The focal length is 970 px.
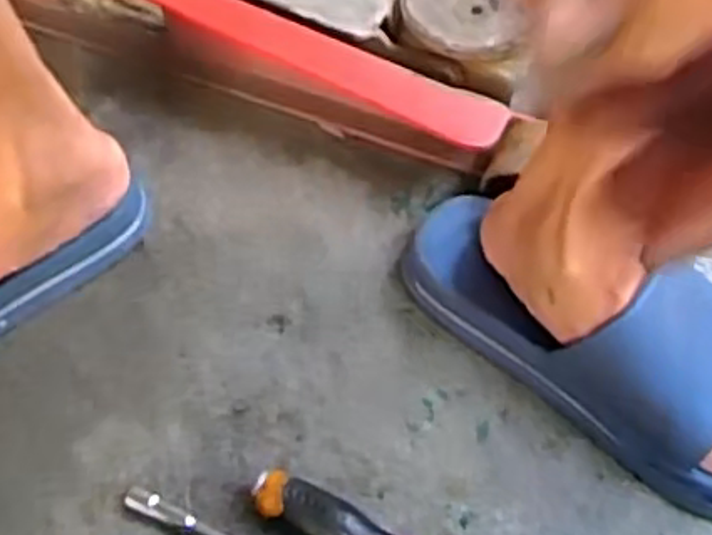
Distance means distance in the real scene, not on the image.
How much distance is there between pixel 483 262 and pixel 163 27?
12.78 inches

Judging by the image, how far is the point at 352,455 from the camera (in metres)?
0.58

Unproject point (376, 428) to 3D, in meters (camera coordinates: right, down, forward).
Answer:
(0.012, 0.098, 0.589)

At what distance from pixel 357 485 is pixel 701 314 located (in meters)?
0.23

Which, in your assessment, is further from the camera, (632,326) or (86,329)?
(86,329)

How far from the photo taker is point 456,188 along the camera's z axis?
2.296ft

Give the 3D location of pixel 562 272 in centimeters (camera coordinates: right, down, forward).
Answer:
(11.6, 0.3, 54.0)

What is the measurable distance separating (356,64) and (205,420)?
272 millimetres

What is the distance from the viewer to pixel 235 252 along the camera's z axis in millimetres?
667

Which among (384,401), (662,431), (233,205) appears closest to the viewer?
(662,431)

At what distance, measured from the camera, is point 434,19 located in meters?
0.71

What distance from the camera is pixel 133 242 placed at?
0.67 m

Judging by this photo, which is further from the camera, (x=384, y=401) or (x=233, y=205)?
(x=233, y=205)

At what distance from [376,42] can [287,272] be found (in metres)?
0.18

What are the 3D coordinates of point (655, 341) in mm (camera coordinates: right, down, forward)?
(173, 43, 550)

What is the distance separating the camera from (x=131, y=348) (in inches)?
24.59

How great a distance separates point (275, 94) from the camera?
73.9 centimetres

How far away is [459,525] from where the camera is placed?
1.815ft

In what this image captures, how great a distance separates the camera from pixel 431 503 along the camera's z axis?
56.2 centimetres

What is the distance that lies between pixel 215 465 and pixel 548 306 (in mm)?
220

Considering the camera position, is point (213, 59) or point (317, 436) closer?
point (317, 436)

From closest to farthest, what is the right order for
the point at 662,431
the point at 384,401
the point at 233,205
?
the point at 662,431, the point at 384,401, the point at 233,205

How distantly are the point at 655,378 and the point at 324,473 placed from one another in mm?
202
